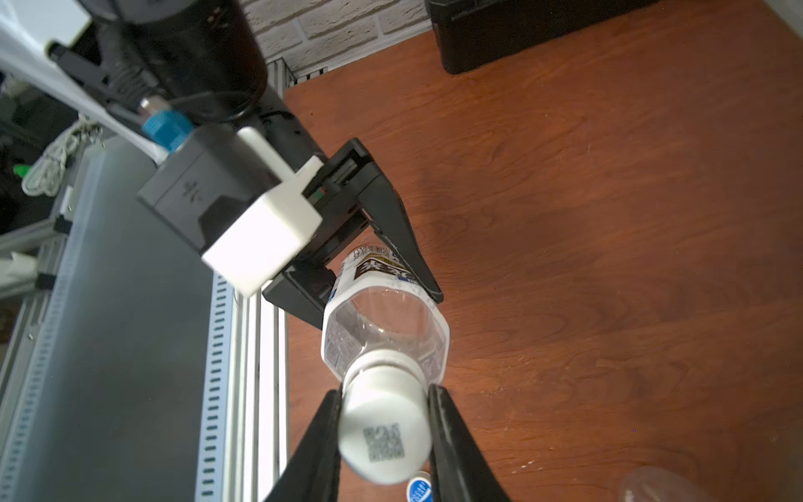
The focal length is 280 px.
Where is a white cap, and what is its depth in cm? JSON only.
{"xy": [383, 427], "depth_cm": 8.1}
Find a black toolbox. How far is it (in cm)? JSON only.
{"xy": [483, 30], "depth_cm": 39.2}
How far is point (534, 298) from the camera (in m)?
0.326
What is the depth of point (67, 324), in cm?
50.6
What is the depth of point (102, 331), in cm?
48.1
